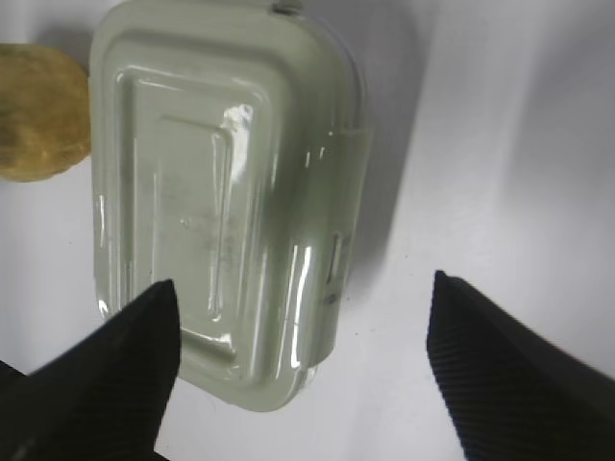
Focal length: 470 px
Query: Which object lies further away from the lens, pixel (x=369, y=306) or pixel (x=254, y=435)?
A: pixel (x=254, y=435)
B: pixel (x=369, y=306)
Result: A
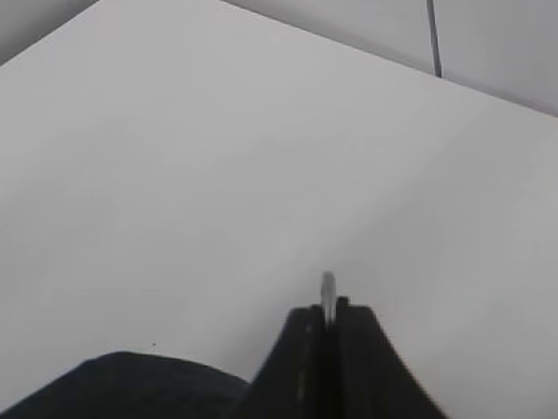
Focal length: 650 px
Query: Which object lies further away from the lens, pixel (x=452, y=155) or pixel (x=171, y=78)?
A: pixel (x=452, y=155)
B: pixel (x=171, y=78)
Result: B
